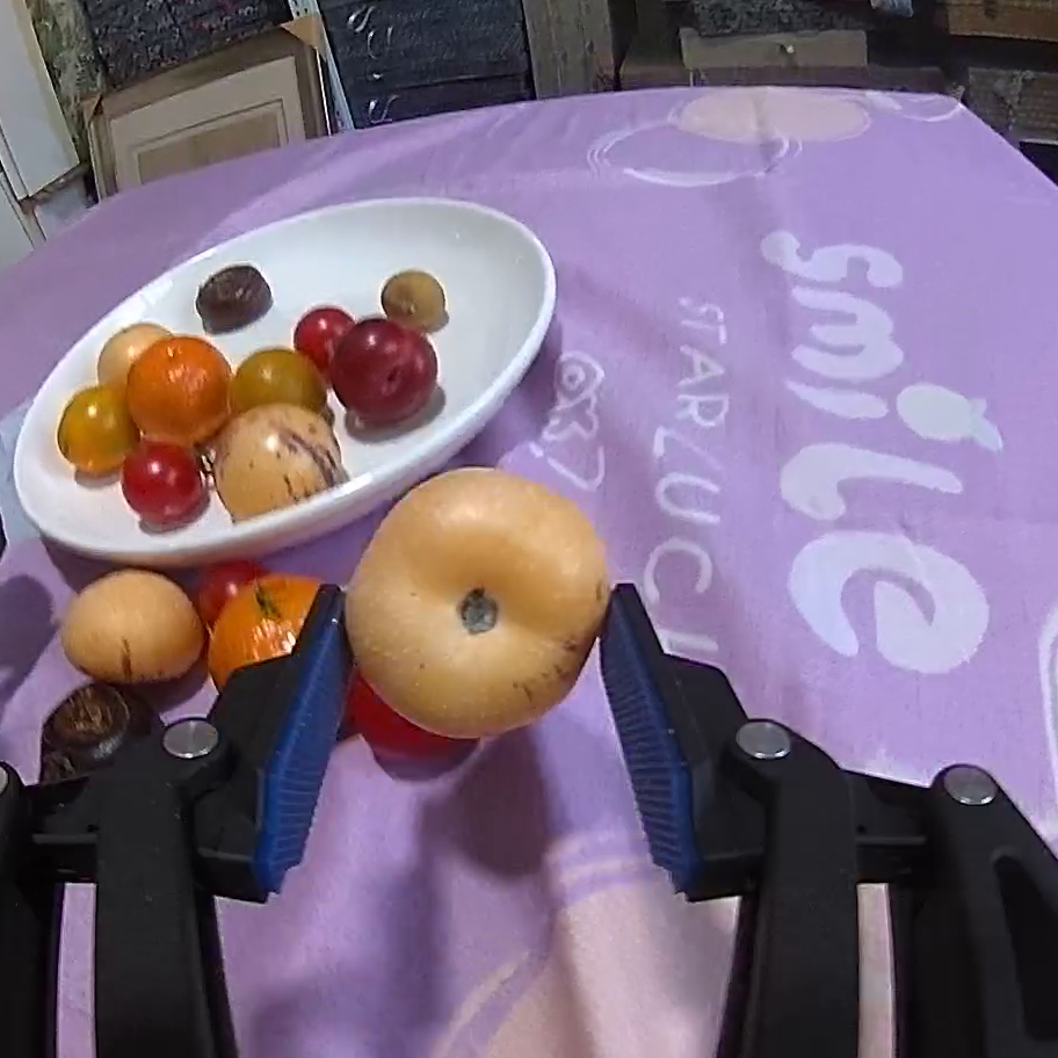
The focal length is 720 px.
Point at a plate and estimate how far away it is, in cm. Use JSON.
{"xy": [494, 269], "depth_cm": 32.6}
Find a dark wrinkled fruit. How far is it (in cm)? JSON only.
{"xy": [237, 295], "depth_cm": 36.3}
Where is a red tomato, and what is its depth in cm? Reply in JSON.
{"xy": [166, 488], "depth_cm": 24.7}
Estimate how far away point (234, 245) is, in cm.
39.8
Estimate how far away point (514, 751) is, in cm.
17.3
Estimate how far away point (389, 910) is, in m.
0.146
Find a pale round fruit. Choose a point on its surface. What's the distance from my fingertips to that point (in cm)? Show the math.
Where the fingertips would meet: pixel (479, 625), depth: about 12.9 cm
Pale round fruit: pixel (475, 604), depth: about 11.7 cm
Ahead = object depth - fingertip depth = 11.7 - 12.9 = -1.2 cm
Right of the fingertips: about -0.1 cm
Down from the fingertips: about -0.7 cm
Total distance = sqrt(ahead^2 + right^2 + down^2) = sqrt((-1.2)^2 + (-0.1)^2 + (-0.7)^2) = 1.4 cm
